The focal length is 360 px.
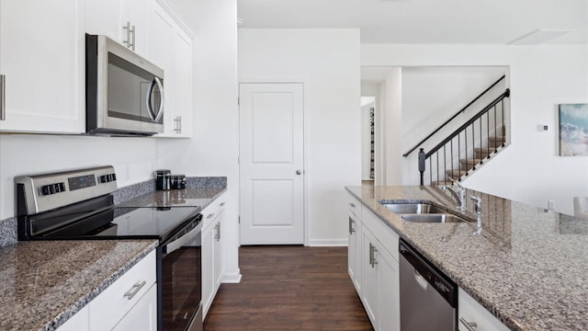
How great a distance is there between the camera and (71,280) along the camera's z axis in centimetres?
104

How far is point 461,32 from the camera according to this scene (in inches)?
186

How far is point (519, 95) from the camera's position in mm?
5348

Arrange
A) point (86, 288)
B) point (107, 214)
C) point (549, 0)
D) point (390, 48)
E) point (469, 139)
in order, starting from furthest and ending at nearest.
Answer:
point (469, 139) → point (390, 48) → point (549, 0) → point (107, 214) → point (86, 288)

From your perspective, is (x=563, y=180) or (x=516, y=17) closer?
(x=516, y=17)

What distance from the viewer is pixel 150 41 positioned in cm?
227

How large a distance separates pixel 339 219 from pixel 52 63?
147 inches

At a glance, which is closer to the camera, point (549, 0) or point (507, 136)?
point (549, 0)

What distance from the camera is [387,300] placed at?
1.92 metres

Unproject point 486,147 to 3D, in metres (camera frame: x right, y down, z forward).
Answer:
(3.67, -0.34, 6.80)

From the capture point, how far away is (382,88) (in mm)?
8062

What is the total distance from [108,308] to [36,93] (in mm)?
753

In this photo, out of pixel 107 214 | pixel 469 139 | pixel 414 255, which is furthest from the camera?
pixel 469 139

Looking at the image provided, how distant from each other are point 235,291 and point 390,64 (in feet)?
12.7

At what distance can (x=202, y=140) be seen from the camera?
325cm

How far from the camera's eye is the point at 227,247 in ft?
10.7

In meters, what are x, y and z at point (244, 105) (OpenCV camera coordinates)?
(-0.62, -0.75, 4.46)

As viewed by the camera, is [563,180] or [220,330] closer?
[220,330]

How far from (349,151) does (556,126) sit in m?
3.38

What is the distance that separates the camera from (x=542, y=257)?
1.18m

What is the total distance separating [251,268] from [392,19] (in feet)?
10.8

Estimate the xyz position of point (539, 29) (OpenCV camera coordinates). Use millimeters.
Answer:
(3193, -1761, 4629)

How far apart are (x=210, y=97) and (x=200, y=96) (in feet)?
0.30
